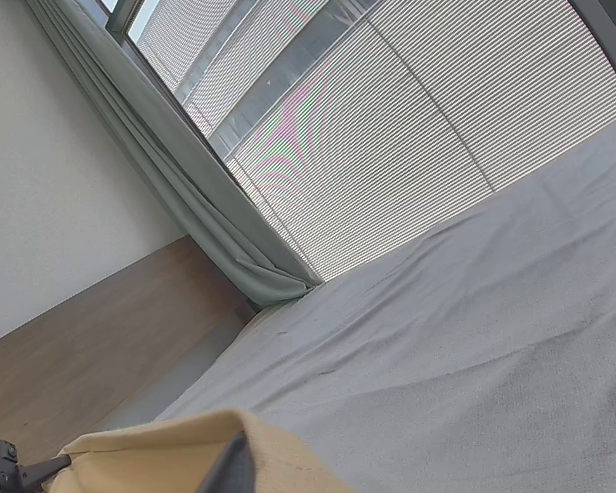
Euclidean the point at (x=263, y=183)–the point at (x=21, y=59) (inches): 57.1
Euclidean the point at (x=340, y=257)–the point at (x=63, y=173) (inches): 47.2
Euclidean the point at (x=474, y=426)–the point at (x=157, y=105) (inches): 56.7
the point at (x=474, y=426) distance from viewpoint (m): 0.267
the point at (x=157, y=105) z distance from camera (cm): 121.8
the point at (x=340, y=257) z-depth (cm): 126.7
